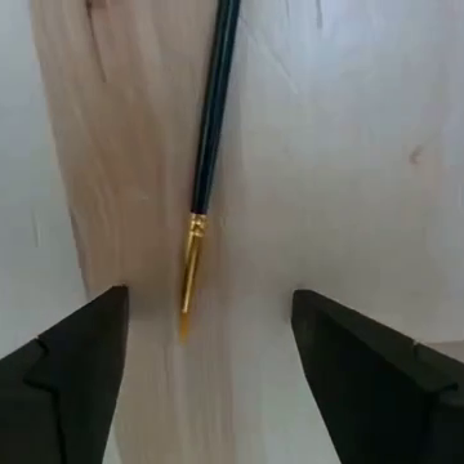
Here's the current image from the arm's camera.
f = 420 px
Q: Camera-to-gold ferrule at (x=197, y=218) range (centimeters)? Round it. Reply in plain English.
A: Somewhere near 10 cm.
